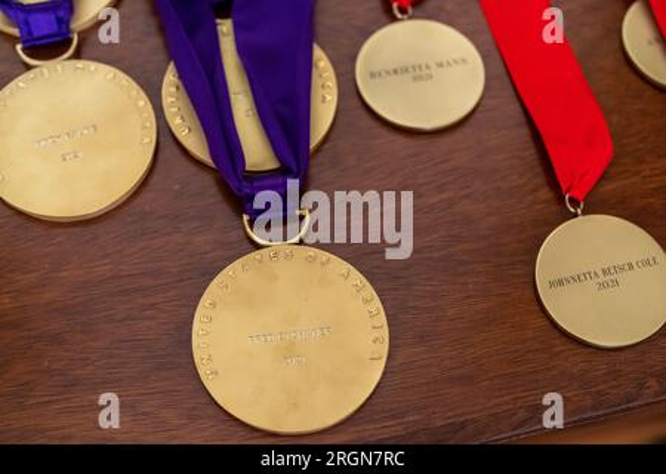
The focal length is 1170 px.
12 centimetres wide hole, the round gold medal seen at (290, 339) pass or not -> yep
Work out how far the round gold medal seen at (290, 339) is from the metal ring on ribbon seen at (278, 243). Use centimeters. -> 4.3 centimetres
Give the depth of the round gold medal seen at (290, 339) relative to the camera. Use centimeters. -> 44.1 centimetres
